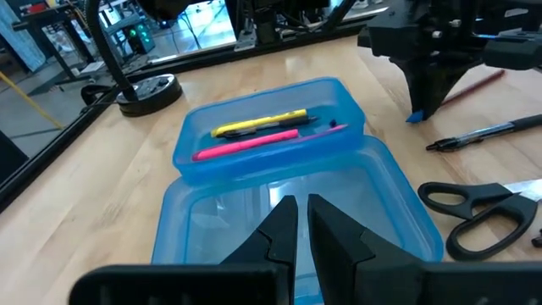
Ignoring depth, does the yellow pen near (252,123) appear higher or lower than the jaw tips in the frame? In the frame, the yellow pen near (252,123) appears higher than the jaw tips.
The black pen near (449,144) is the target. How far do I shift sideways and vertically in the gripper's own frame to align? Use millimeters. Move the gripper 168 millimeters right and 28 millimeters down.
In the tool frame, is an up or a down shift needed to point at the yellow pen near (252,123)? Move the gripper down.
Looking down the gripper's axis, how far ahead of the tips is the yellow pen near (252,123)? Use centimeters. Close to 27.7 centimeters.
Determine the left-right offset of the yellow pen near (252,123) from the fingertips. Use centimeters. 4.0 centimeters left or so.
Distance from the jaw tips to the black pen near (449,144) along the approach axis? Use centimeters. 16.9 centimeters in the pointing direction.
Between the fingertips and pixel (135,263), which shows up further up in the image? The fingertips are further up in the image.
